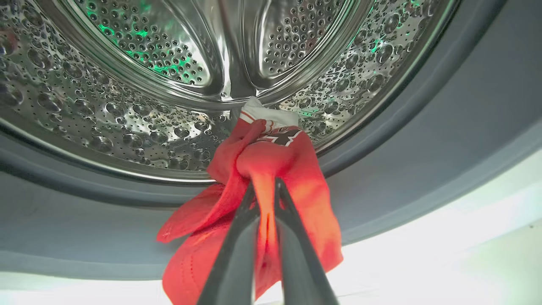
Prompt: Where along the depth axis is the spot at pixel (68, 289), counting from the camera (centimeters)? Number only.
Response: 15.4

